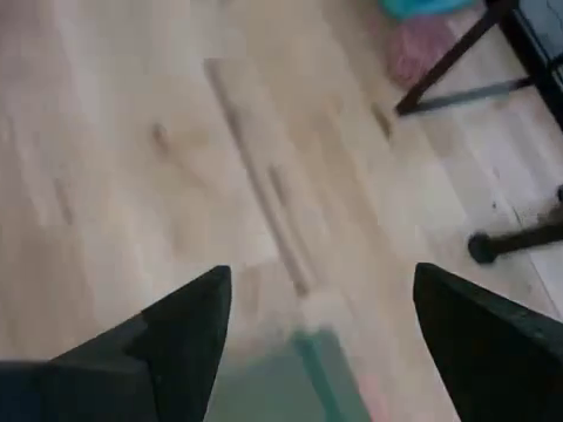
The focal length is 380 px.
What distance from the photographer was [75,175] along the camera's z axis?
0.242 metres

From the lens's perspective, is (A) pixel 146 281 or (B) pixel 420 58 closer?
(A) pixel 146 281

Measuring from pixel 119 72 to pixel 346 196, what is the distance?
191 mm

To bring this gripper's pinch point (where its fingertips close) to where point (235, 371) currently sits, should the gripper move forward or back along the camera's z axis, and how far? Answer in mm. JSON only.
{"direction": "forward", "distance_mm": 123}

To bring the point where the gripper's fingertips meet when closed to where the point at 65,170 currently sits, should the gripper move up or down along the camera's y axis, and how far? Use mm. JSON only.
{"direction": "up", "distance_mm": 45}

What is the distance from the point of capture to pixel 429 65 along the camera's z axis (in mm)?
322

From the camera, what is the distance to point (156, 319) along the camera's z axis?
71 millimetres

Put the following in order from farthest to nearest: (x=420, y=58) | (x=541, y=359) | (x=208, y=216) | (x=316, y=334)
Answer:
1. (x=420, y=58)
2. (x=208, y=216)
3. (x=316, y=334)
4. (x=541, y=359)

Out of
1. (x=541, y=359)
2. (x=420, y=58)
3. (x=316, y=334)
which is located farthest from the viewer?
(x=420, y=58)

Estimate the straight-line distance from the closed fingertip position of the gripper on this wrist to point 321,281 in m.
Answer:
0.163

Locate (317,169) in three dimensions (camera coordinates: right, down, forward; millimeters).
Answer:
(28, -32, 298)

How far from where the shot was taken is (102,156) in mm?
251

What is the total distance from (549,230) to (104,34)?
34.8 centimetres

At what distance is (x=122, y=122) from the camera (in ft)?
0.861

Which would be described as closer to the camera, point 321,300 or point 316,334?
point 316,334

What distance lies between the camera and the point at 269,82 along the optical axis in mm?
311

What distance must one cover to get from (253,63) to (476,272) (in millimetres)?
252

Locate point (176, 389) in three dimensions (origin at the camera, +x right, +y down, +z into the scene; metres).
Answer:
(-0.019, 0.032, 0.067)

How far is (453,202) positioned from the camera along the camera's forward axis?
0.329m

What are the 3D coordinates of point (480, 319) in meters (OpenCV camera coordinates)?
(0.040, 0.022, 0.075)

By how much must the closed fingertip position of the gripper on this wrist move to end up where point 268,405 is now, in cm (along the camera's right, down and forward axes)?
(-1.9, 9.1, 10.5)

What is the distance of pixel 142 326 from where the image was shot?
0.068m

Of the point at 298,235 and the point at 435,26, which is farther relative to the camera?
the point at 435,26

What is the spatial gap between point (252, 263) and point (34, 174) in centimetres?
14.7

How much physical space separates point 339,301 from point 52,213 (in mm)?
194

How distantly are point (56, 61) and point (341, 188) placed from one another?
0.731ft

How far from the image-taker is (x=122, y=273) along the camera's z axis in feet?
0.759
